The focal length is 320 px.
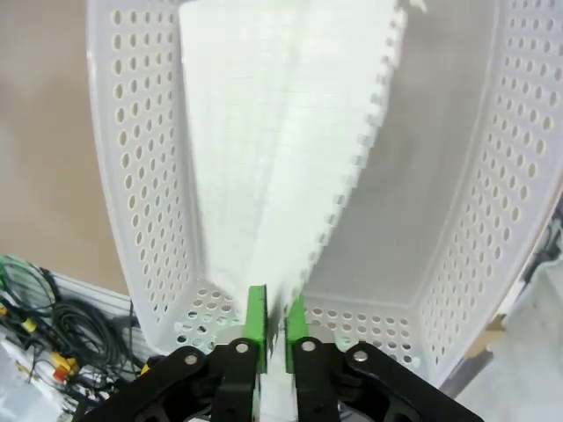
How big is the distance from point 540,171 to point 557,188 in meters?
0.01

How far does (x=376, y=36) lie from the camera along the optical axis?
15.1cm

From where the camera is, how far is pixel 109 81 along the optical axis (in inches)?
4.80

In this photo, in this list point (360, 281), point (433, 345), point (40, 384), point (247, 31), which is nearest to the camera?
point (247, 31)

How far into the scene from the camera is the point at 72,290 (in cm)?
56.5

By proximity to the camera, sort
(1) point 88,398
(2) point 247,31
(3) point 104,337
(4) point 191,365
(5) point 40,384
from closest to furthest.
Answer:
1. (4) point 191,365
2. (2) point 247,31
3. (3) point 104,337
4. (1) point 88,398
5. (5) point 40,384

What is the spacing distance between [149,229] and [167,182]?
0.111 ft

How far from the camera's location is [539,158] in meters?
0.11

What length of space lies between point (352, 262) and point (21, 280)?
0.81 meters

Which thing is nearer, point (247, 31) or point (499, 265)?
point (499, 265)

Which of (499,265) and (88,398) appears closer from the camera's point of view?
(499,265)

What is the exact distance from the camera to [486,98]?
0.509 feet

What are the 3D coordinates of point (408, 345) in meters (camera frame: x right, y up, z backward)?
(0.097, -0.097, -0.219)

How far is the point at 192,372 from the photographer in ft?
0.28

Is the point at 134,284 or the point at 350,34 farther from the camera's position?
the point at 134,284

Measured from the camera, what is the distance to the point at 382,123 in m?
0.18

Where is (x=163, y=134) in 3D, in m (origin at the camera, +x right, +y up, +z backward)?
(-0.072, 0.051, -0.180)

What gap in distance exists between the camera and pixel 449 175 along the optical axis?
18.6 centimetres

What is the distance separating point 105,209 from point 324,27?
0.22 meters

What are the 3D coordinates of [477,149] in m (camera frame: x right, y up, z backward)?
(0.122, 0.043, -0.171)

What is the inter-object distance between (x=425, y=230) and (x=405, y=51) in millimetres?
121

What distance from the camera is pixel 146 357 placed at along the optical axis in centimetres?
63.0

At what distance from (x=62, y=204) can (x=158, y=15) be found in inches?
8.05
